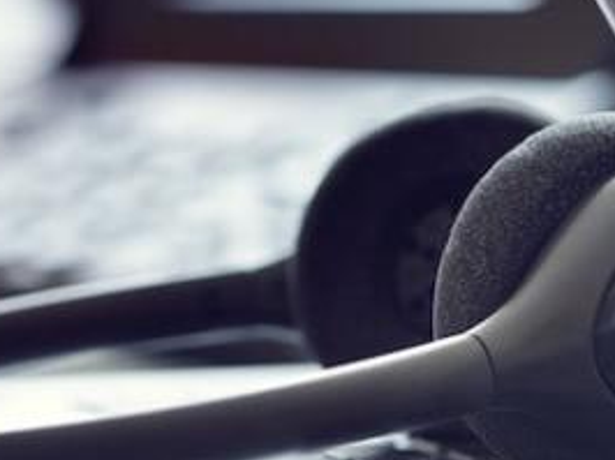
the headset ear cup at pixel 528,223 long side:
4.9 centimetres
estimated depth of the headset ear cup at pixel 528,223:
57.1 centimetres
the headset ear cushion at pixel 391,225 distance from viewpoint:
63.5 centimetres
